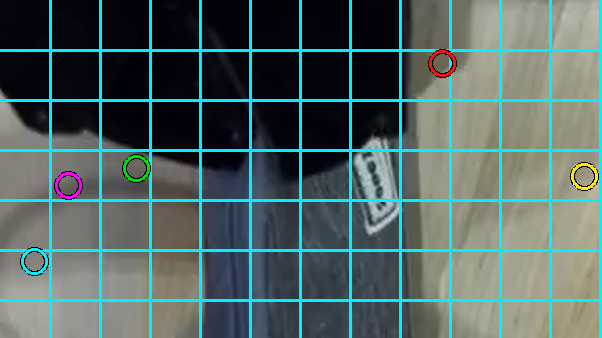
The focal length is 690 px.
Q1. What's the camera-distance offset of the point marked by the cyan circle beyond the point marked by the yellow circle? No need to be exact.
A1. about 8 cm

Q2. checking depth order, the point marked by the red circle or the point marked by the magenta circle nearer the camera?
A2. the point marked by the red circle

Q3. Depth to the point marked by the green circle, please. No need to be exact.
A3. about 32 cm

